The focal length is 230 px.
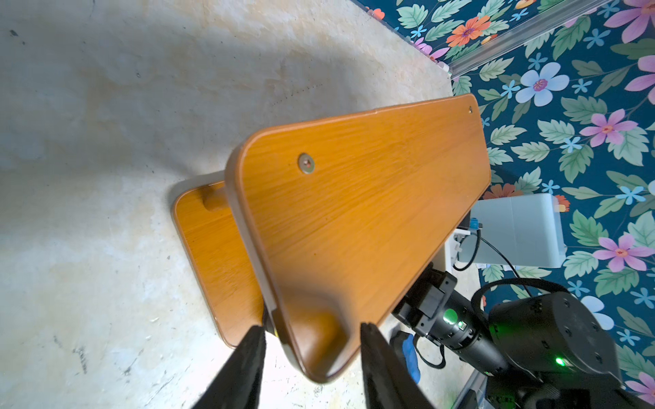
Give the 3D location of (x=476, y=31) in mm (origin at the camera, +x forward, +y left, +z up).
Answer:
(546, -383, 391)

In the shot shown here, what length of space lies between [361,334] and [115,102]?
22.4 centimetres

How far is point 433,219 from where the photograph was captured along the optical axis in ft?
0.540

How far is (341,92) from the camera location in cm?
34.1

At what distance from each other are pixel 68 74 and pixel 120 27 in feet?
0.176

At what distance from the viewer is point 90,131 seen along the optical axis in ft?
0.529

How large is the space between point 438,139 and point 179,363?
0.266m

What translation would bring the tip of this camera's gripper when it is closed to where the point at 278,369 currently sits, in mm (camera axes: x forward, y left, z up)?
(137, 39, -105)

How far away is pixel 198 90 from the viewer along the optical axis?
211 mm

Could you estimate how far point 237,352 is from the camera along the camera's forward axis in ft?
0.252

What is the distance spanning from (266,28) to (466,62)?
2.063ft

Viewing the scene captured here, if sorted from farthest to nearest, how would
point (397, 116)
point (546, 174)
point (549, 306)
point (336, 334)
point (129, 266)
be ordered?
point (546, 174) → point (549, 306) → point (129, 266) → point (397, 116) → point (336, 334)

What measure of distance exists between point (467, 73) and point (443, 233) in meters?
0.702

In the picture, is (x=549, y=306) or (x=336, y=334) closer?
(x=336, y=334)

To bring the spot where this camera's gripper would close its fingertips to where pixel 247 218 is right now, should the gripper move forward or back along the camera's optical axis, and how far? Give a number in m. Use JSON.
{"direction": "back", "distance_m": 0.019}

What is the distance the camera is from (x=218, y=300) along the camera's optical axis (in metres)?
0.196

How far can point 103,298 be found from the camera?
157mm

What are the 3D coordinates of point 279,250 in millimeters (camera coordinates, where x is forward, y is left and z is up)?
(82, 14, -15)

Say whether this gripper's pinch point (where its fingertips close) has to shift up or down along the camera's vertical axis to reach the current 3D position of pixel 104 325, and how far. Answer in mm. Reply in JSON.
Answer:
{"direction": "down", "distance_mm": 26}

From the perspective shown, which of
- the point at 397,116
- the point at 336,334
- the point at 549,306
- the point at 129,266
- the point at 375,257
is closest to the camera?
the point at 336,334

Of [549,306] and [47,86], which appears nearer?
[47,86]

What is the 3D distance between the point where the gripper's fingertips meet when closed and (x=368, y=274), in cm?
3.6

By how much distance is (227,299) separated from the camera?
201 mm

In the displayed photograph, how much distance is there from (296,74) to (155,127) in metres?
0.175

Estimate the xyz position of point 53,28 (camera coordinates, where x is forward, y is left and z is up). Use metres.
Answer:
(0.155, 0.179, 0.114)

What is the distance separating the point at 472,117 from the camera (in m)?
0.247

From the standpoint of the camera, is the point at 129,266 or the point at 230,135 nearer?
the point at 129,266
